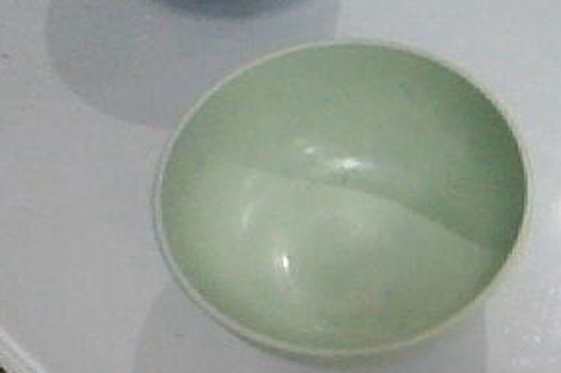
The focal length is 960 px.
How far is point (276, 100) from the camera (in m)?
0.37
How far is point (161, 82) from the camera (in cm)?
43.6
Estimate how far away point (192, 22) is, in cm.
45.3
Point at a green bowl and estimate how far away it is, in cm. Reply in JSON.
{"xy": [341, 186], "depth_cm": 39.1}
